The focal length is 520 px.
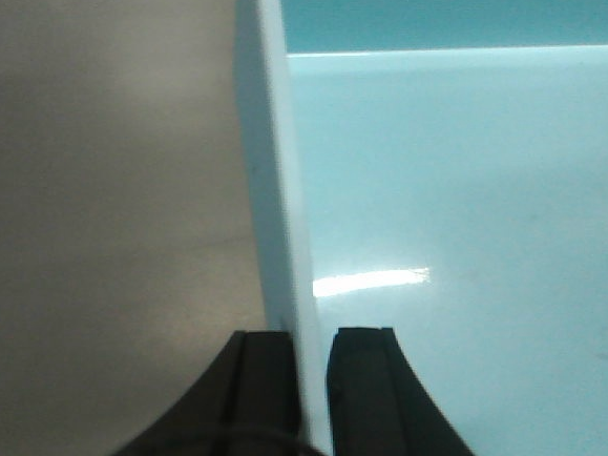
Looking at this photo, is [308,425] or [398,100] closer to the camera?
[308,425]

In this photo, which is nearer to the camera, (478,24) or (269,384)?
(269,384)

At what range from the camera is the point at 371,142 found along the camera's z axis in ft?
0.697

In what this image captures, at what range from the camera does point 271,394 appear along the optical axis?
8.9cm

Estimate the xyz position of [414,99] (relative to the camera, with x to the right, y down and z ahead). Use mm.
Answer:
(46, -54, 215)

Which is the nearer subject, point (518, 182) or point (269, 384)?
point (269, 384)

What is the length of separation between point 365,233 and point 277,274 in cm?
7.2

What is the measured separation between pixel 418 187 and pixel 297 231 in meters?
0.110

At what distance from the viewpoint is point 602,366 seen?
0.207 m

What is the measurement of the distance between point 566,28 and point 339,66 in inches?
3.94

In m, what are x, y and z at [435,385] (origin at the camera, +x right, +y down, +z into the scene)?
(0.048, 0.058, 0.193)

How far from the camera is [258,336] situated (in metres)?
0.105

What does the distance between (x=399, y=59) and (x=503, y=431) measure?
15.2 centimetres

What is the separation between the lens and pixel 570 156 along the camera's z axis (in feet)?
0.723

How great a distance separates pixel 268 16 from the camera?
0.117 metres

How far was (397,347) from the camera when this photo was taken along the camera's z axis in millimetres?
99

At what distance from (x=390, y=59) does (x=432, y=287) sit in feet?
0.316

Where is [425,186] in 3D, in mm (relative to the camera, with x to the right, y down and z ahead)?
(49, -17, 209)

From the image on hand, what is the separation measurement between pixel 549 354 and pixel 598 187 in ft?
0.246

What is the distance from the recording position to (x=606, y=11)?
219 mm

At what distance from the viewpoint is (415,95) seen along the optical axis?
216 mm
